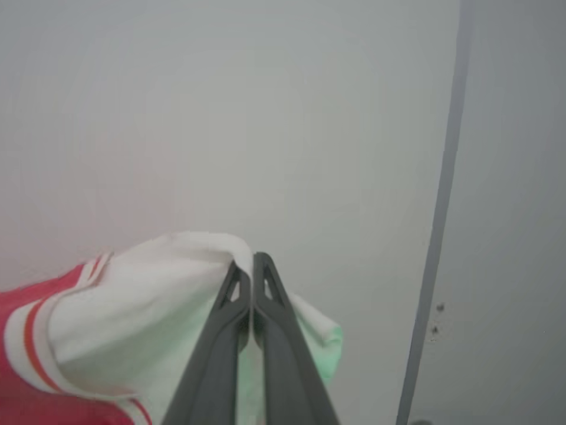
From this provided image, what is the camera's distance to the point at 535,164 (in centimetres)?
40.4

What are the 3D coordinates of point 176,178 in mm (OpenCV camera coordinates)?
(-88, -28, 232)

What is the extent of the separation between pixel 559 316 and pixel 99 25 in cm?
65.0

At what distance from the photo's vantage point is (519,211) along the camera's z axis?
15.66 inches

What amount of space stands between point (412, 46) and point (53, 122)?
364 millimetres

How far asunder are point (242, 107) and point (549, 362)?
0.553m

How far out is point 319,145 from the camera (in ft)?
0.903

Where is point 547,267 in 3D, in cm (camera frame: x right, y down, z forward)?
(34.2, 7.1, 40.9)

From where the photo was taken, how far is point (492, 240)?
0.379 m

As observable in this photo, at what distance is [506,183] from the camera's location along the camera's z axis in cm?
39.8

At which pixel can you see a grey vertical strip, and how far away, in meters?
(438, 224), 0.339 meters

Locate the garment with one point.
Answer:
[135, 307]

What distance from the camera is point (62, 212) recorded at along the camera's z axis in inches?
8.14

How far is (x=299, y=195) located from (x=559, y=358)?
0.483 metres

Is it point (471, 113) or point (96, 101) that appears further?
point (471, 113)

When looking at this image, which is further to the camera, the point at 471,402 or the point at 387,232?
the point at 471,402

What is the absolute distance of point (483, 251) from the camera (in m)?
0.374

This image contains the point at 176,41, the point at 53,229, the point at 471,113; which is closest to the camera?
the point at 53,229

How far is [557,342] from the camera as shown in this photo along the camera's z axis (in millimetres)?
439
